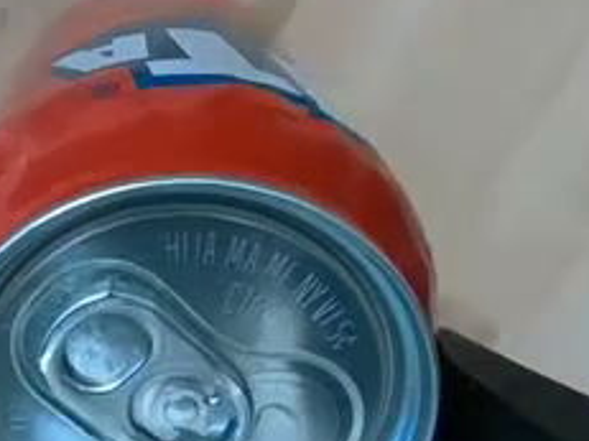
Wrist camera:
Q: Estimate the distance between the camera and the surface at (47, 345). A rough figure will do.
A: 8cm
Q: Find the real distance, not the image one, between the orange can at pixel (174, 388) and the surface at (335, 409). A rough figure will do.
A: 2cm
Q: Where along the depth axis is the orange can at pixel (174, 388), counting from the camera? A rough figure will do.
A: 9cm
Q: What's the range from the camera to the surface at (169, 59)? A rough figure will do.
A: 10cm
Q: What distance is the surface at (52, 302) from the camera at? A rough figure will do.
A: 8cm
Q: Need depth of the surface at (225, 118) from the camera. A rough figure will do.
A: 9cm
